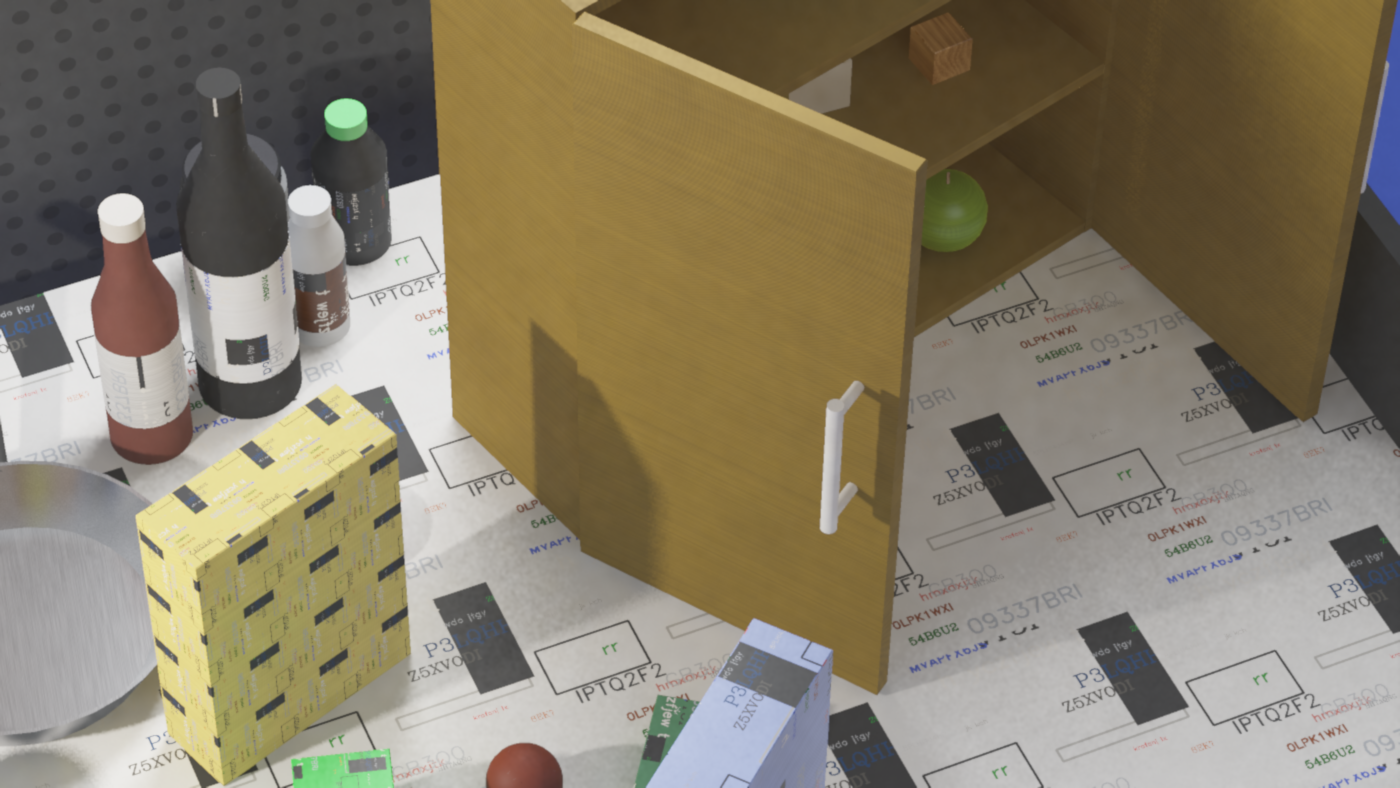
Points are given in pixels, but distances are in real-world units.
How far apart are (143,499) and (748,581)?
1.406ft

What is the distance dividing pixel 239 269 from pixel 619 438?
0.301m

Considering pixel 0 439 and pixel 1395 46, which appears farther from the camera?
pixel 1395 46

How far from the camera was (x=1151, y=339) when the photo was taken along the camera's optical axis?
2950mm

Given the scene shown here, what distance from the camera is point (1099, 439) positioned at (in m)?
2.884

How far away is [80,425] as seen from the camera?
288.1cm

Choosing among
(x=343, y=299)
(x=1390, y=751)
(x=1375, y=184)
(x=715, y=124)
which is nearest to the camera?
(x=715, y=124)

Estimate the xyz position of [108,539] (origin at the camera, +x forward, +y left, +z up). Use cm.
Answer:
(279.9, 41.5, -10.2)

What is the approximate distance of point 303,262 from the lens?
2.868m

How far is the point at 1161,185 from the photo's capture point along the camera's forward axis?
114.56 inches

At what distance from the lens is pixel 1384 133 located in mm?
4137

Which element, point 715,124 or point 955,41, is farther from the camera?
point 955,41

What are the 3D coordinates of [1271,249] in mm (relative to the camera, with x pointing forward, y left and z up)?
(2825, -405, 102)

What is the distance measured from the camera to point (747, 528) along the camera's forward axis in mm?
2676

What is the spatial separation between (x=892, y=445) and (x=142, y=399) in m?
0.583

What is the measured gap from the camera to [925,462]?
286.7cm

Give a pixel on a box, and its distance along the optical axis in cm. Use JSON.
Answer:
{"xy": [277, 582], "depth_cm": 257.3}
